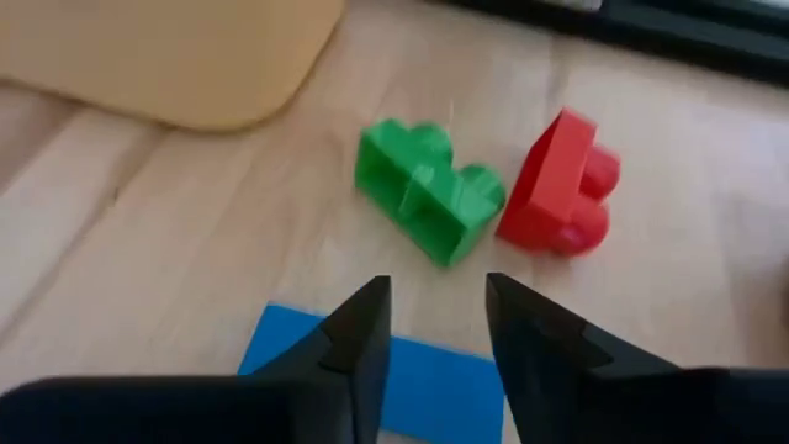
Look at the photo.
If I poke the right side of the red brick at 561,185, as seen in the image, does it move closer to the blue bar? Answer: yes
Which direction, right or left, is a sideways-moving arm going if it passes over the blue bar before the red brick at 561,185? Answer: right
